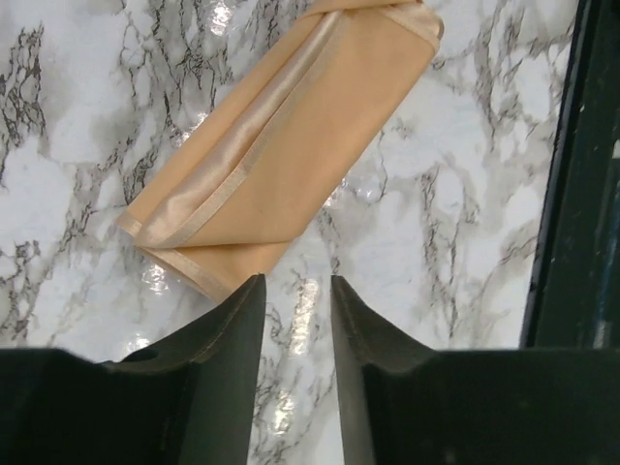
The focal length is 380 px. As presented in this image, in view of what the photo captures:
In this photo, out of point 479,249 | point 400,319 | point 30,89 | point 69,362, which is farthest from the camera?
point 479,249

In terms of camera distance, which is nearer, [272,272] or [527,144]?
[272,272]

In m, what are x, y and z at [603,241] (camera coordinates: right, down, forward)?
(0.259, 0.004, 0.334)

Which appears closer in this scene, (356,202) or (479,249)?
(356,202)

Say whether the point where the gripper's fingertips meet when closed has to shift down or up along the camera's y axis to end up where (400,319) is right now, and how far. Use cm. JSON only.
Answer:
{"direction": "down", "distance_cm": 4.1}

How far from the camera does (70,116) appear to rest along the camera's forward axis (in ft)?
0.715

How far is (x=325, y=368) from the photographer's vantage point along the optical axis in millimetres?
261

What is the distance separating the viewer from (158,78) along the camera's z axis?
232 millimetres

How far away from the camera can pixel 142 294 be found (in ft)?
0.748

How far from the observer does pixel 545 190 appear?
0.318m

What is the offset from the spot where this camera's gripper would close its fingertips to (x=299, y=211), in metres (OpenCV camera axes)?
(-0.002, -0.034, 0.085)

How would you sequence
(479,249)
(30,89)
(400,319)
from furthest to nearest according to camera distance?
(479,249) > (400,319) > (30,89)

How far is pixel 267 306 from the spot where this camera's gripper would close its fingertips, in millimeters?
107

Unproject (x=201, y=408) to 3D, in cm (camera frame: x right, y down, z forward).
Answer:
(-1.8, 2.8, 6.2)

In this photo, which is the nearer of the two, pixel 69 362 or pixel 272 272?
pixel 69 362

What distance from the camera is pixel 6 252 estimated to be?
20.8 cm

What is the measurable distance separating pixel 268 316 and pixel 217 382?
0.590ft

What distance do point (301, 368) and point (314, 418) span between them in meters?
0.037

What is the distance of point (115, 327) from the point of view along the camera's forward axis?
22.4cm

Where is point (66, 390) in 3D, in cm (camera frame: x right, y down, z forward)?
(-2.2, 1.4, 3.3)

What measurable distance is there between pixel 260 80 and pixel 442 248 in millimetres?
177

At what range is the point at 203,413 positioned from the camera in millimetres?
63

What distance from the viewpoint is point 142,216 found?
0.684 ft

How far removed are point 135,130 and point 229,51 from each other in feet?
0.258

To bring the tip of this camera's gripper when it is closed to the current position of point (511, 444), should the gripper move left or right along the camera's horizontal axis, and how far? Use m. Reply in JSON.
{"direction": "right", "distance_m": 0.022}

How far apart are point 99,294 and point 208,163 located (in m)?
0.101

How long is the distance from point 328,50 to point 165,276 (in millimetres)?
177
